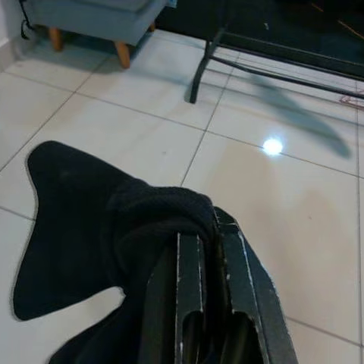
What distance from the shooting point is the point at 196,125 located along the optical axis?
1.16 metres

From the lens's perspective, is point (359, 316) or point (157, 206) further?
point (359, 316)

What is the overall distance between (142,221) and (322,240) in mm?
935

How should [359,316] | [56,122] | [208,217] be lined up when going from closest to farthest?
[208,217]
[359,316]
[56,122]

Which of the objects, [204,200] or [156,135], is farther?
[156,135]

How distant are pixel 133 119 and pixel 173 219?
1.10 metres

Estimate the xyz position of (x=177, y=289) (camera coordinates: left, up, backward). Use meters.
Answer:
(0.001, -0.023, -0.067)

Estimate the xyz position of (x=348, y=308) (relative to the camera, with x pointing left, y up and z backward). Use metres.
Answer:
(-0.436, -0.331, -0.811)

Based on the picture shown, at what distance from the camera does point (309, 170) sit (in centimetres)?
107.1

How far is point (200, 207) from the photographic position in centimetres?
8.8

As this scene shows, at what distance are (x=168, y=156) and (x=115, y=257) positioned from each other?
3.092ft

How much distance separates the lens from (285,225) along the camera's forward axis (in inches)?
36.51

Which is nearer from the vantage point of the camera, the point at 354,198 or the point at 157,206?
the point at 157,206

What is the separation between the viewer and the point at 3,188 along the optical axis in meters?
0.92

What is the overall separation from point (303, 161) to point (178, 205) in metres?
1.09

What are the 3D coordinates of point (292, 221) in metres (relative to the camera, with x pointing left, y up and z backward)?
(-0.333, -0.120, -0.937)

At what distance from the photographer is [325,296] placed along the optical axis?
0.82m

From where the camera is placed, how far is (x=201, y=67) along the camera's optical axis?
1.18 metres

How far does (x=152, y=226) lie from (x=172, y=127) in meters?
1.07

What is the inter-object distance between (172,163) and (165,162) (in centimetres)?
2.3

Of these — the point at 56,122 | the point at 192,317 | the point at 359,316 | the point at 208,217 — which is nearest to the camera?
the point at 192,317

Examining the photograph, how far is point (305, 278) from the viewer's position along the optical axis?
0.84 m

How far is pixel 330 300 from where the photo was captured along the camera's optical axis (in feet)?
2.68
